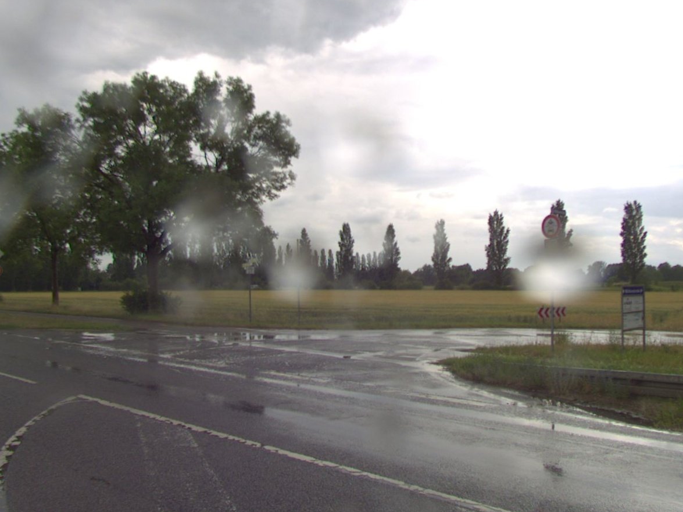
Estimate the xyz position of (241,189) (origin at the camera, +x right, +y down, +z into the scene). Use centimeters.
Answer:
(-517, -333, 3027)

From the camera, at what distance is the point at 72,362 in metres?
12.2

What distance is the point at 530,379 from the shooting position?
8990mm

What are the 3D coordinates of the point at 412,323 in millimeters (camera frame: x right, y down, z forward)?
(3775, 3453, 30431)

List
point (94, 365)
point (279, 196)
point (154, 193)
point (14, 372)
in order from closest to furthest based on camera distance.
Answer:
point (14, 372) < point (94, 365) < point (154, 193) < point (279, 196)

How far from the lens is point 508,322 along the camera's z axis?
29.5 m

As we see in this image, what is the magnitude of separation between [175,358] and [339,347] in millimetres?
4667

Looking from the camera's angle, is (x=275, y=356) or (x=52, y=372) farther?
(x=275, y=356)

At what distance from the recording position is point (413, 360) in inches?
516

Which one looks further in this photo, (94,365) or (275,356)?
(275,356)

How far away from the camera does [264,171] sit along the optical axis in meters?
31.3

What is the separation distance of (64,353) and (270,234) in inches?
621

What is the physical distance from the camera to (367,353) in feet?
48.0

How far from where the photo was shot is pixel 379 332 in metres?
23.6

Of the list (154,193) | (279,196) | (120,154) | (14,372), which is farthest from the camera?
(279,196)

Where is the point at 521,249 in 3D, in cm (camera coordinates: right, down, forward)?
(472, -16, 1515)

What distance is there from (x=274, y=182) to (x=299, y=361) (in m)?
20.4

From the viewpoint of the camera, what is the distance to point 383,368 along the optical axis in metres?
11.6

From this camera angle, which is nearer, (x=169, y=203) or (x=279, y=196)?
(x=169, y=203)

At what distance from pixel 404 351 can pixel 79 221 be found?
82.6ft

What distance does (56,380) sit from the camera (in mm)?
9460

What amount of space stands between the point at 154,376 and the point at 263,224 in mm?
18741

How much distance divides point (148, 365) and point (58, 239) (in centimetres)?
3017
